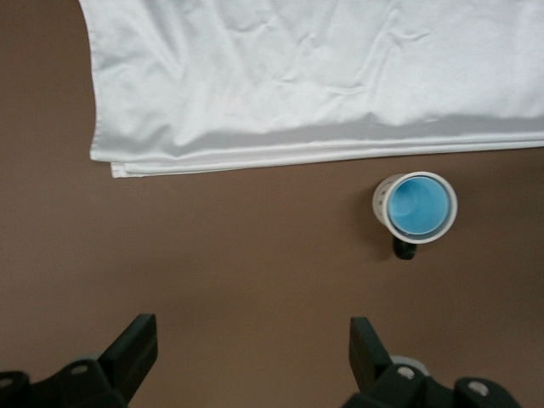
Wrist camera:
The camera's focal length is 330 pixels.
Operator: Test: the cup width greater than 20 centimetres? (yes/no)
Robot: No.
